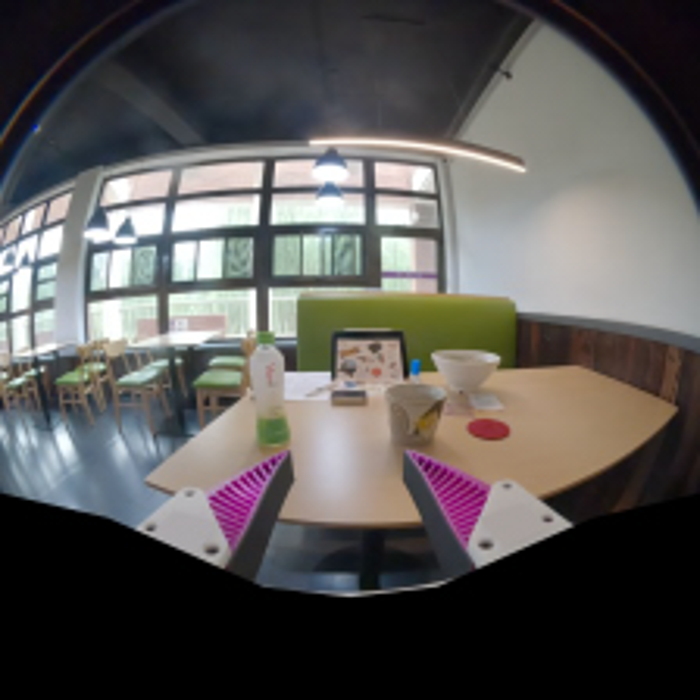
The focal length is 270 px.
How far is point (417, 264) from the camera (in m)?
3.476
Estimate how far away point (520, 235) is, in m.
1.735
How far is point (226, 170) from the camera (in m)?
2.822
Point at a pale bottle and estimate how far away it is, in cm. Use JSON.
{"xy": [270, 373], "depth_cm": 41.7}
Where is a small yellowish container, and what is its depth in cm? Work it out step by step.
Pixel: (414, 410)
Edges: (389, 414), (439, 414)
Span in the image = 439 − 389 = 50 px
Actual span ≈ 8.2 cm
Distance from the camera = focal length × actual span / span in the image = 270 × 8.2 / 50 = 44.3 cm
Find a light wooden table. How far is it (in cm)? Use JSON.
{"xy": [360, 439], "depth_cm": 46.2}
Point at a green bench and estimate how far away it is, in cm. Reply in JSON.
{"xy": [407, 320], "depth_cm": 148.0}
